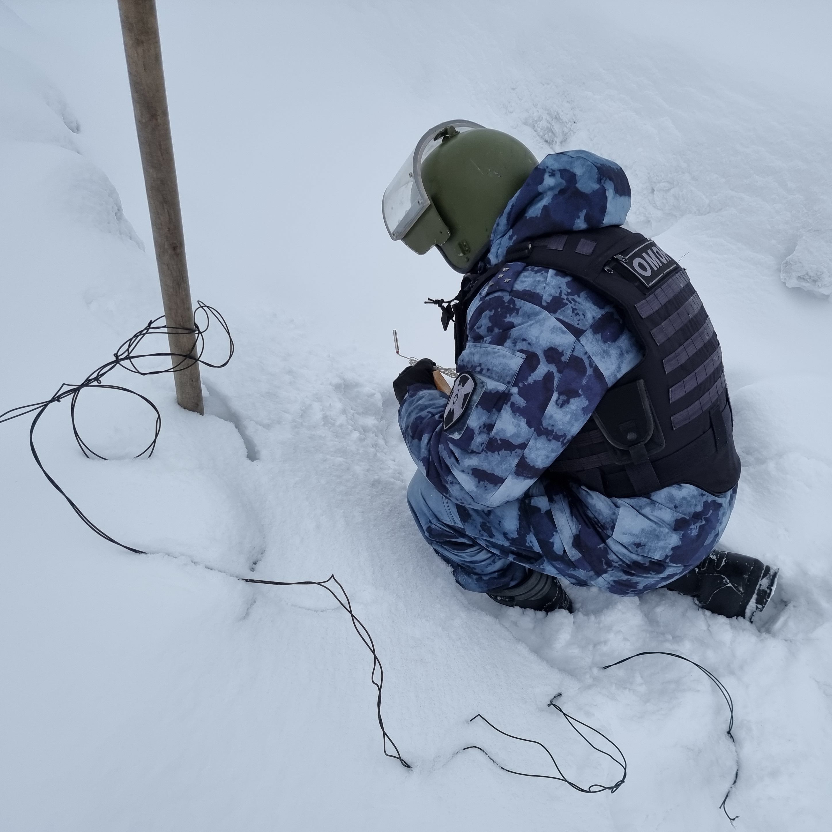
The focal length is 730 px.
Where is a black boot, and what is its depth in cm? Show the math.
Pixel: (729, 585)
Edge pixels: (667, 583), (775, 586)
Size in the image = √((775 − 667)² + (586 − 583)²) = 108 px
Real size ≈ 22.7 cm
Depth = focal length × real size ÷ size in the image = 730 × 22.7 ÷ 108 = 153.4 cm
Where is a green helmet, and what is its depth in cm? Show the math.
Pixel: (455, 191)
Edge pixels: (406, 245), (505, 134)
Size in the image = √((505 − 406)² + (245 − 134)²) = 149 px
Real size ≈ 27.1 cm
Depth = focal length × real size ÷ size in the image = 730 × 27.1 ÷ 149 = 132.8 cm
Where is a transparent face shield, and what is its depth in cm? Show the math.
Pixel: (410, 183)
Edge pixels: (389, 236), (449, 120)
Size in the image = √((449 − 389)² + (236 − 120)²) = 131 px
Real size ≈ 24.9 cm
Depth = focal length × real size ÷ size in the image = 730 × 24.9 ÷ 131 = 138.8 cm
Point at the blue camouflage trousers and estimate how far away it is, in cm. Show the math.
Pixel: (567, 545)
Edge pixels: (422, 534), (720, 536)
Size in the image = √((720 − 422)² + (536 − 534)²) = 298 px
Real size ≈ 55.0 cm
Depth = focal length × real size ÷ size in the image = 730 × 55.0 ÷ 298 = 134.7 cm
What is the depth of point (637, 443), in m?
1.24
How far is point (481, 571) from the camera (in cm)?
148.6
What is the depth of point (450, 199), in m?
1.32
